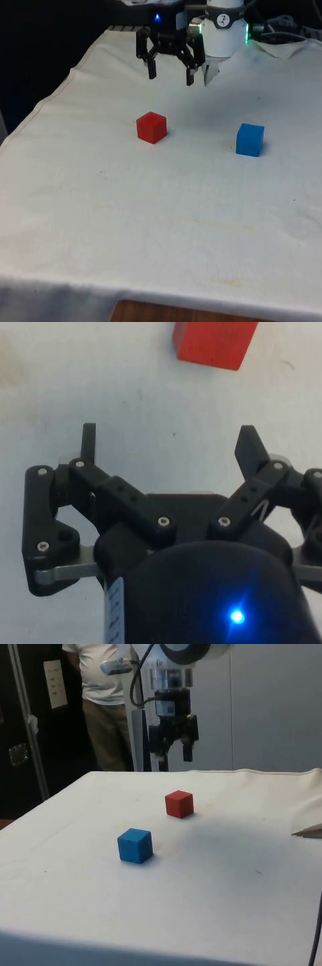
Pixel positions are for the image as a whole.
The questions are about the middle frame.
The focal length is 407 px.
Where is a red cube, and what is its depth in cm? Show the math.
Position in the image: (214, 341)
Endpoints: (174, 346), (248, 346)
Span in pixels = 248 - 174 = 74 px
Physical span ≈ 5.5 cm
Depth = focal length · physical span / span in pixels = 407 · 5.5 / 74 = 30.2 cm
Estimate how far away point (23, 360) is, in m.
0.36
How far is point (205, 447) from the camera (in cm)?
41.7
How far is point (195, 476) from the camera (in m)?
0.44
